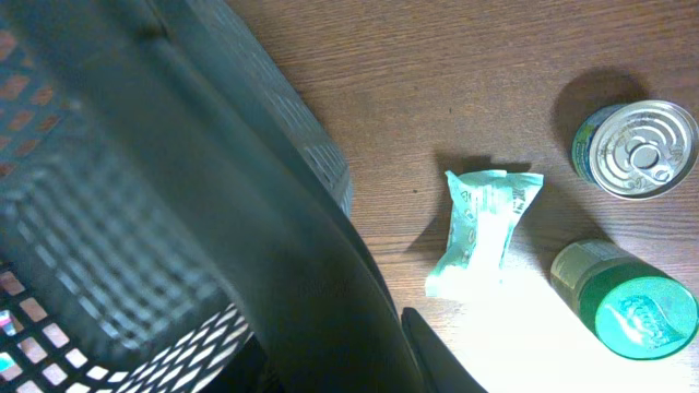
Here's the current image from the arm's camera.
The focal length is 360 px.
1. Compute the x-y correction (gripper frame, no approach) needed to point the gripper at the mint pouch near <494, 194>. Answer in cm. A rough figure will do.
12 cm right / 5 cm down.
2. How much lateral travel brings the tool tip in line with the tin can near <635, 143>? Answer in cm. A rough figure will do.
22 cm right.
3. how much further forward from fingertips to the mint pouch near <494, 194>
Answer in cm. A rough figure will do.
19 cm.
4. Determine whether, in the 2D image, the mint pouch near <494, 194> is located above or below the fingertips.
Above.
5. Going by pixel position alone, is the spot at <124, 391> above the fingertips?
No.
